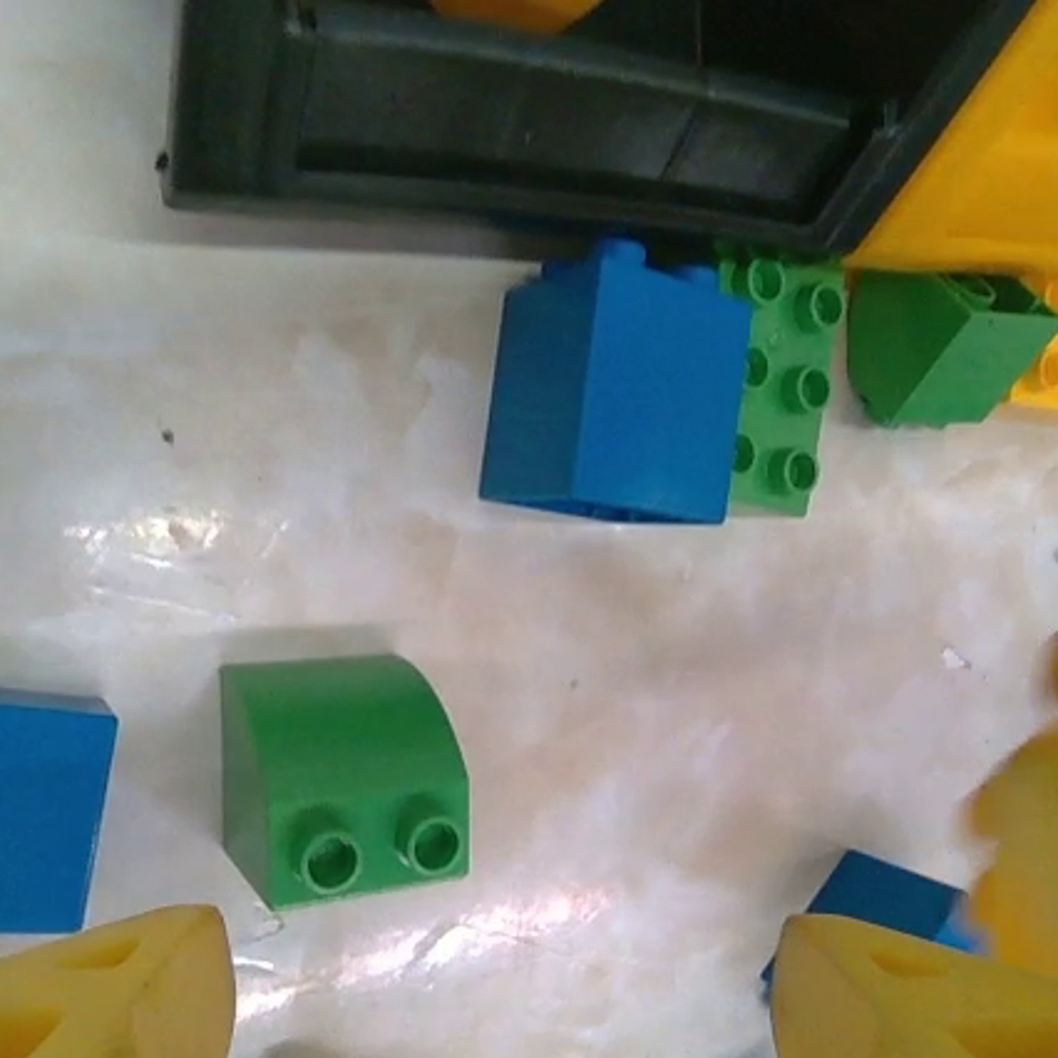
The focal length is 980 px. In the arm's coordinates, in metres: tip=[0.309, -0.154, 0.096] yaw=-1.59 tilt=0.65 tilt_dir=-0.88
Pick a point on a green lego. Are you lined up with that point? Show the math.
Green lego: pixel (343, 776)
Spot straight below the gripper: (319, 830)
Gap right in the picture ≈ 0.005 m
Gap up in the picture ≈ 0.006 m
Picture right, in the arm's axes = (cos(yaw), sin(yaw)) = (cos(-1.59), sin(-1.59)) = (-0.019, -1.000)
Picture up, in the arm's axes = (-sin(yaw), cos(yaw)) = (1.000, -0.019)
Move = gap right · picture right + gap up · picture up = 0.005 · (-0.019, -1.000) + 0.006 · (1.000, -0.019) = (0.006, -0.005) m
Target = tip + move = (0.309, -0.154) + (0.006, -0.005) = (0.315, -0.159) m
Length of the move = √(0.006² + (-0.005)²) = 0.008 m
Lined up (within 0.02 m)? 0.008 < 0.02, so yes
